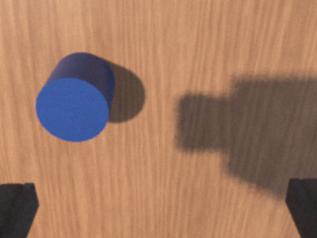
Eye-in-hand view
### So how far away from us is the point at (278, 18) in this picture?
6.8 in from the camera.

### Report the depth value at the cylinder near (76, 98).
Depth: 6.2 in.

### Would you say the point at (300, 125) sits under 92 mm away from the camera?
Nope.

